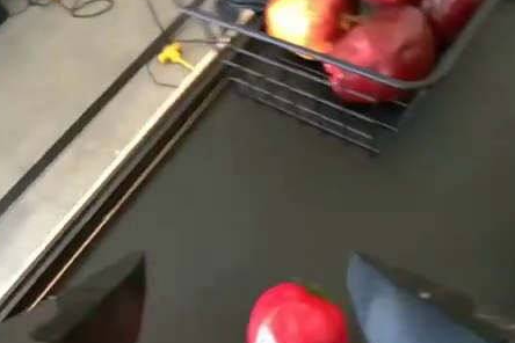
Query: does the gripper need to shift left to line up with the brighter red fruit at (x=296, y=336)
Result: no
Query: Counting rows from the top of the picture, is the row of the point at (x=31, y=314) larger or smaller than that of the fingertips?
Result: larger
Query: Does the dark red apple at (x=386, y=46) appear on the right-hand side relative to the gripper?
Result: yes
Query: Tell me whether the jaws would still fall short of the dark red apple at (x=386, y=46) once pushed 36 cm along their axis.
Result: no
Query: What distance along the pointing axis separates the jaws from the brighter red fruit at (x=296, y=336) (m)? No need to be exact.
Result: roughly 0.09 m
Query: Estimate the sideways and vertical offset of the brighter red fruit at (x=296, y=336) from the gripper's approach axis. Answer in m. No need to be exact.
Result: 0.04 m right; 0.10 m down
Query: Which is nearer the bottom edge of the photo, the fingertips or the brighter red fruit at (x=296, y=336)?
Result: the brighter red fruit at (x=296, y=336)
